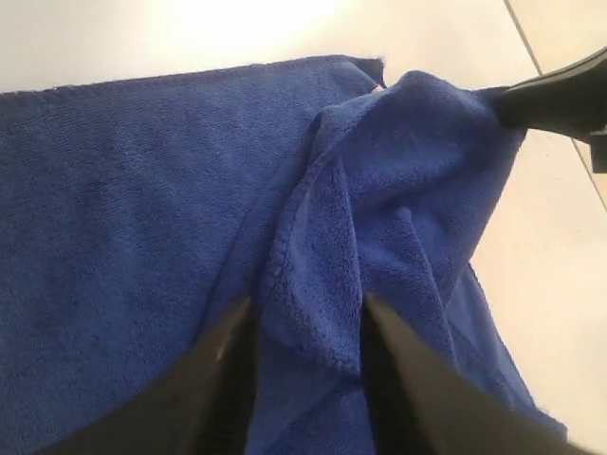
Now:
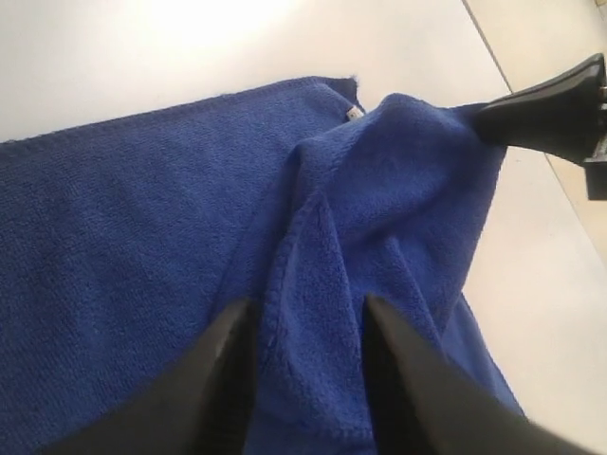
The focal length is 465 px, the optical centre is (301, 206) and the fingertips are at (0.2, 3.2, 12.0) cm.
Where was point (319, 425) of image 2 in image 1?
[315, 351]
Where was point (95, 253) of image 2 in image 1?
[133, 187]
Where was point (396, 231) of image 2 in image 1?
[410, 203]
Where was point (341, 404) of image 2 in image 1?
[338, 338]
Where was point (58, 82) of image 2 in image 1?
[110, 42]
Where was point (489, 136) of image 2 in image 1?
[510, 118]
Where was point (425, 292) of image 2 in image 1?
[431, 259]
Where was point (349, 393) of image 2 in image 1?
[347, 332]
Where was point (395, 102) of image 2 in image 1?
[415, 79]
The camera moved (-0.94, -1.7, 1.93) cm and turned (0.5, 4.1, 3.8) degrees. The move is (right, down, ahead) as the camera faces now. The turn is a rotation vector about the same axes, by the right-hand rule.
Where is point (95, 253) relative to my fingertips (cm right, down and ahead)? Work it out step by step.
In image 1: (133, 187)
Lens distortion: small
Corrected for the turn = (133, 187) rotated by (-0.5, -4.1, -3.8) degrees = (94, 203)
Parallax in y = 203 − 253 = -50 px
Pixels from centre = 203 − 206 = -3 px
Depth = (focal length × move down − pixels from centre × move ahead) ÷ parallax = (465 × (-1.7) − (-3) × 1.93) ÷ (-50) = (-790.5 − (-5.79)) ÷ (-50) = -784.71 ÷ (-50) = 15.7 cm
Right of the camera = (x − centre x) × depth ÷ focal length = (95 − 301) × 15.7 ÷ 465 = -7.0 cm
Down from the camera = (y − centre y) × depth ÷ focal length = (253 − 206) × 15.7 ÷ 465 = 1.6 cm
Offset = (right, down, depth) − fingertips = (-7.0, 1.6, 15.7) − (0.2, 3.2, 12.0) = (-7.2, -1.6, 3.7) cm
Between the fingers? no
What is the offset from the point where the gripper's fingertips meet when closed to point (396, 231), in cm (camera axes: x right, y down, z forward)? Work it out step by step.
In image 1: (410, 203)
Lens distortion: small
Corrected for the turn = (410, 203) rotated by (-0.5, -4.1, -3.8) degrees = (375, 201)
Parallax in y = 201 − 231 = -30 px
Pixels from centre = 201 − 206 = -5 px
Depth = (focal length × move down − pixels from centre × move ahead) ÷ parallax = (465 × (-1.7) − (-5) × 1.93) ÷ (-30) = (-790.5 − (-9.65)) ÷ (-30) = -780.85 ÷ (-30) = 26.0 cm
Right of the camera = (x − centre x) × depth ÷ focal length = (396 − 301) × 26.0 ÷ 465 = 5.3 cm
Down from the camera = (y − centre y) × depth ÷ focal length = (231 − 206) × 26.0 ÷ 465 = 1.4 cm
Offset = (right, down, depth) − fingertips = (5.3, 1.4, 26.0) − (0.2, 3.2, 12.0) = (5.1, -1.8, 14.0) cm
Between the fingers? no
